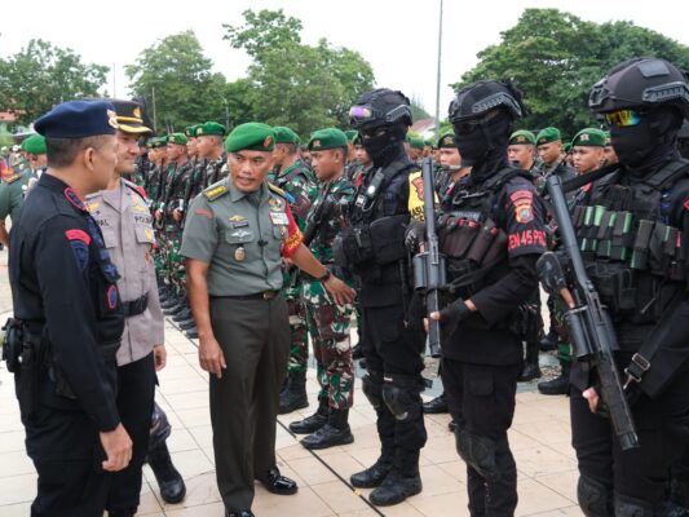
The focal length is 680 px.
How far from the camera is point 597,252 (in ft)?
8.91

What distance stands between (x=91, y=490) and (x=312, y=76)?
142 feet

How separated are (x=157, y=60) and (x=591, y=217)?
170 feet

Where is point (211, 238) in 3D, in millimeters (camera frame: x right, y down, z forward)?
(-707, -106, 3636)

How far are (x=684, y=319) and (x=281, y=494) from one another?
2.60m

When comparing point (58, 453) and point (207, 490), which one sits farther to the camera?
point (207, 490)

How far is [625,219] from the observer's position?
103 inches

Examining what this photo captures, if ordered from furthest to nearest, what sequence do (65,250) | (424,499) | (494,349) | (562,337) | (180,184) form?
(180,184) > (562,337) > (424,499) > (494,349) > (65,250)

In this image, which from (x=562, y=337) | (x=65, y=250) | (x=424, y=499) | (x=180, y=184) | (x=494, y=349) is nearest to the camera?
(x=65, y=250)

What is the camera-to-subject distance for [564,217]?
2.70 meters

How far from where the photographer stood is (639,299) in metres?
2.62

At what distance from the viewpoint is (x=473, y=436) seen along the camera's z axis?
3133 millimetres

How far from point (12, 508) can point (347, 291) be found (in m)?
2.35

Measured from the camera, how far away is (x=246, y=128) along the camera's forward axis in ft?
12.3

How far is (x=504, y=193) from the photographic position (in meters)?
3.15

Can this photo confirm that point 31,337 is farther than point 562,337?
No

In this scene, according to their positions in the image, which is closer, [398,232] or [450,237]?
[450,237]

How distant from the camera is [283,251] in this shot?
159 inches

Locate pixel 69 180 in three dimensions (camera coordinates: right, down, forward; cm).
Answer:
(-104, -29, 258)

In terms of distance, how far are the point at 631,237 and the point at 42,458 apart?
2.35 m

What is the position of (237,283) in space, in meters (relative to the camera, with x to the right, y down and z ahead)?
(-0.58, 0.14, 3.69)

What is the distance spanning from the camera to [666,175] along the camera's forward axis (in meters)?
2.64

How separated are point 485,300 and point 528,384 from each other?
338 centimetres
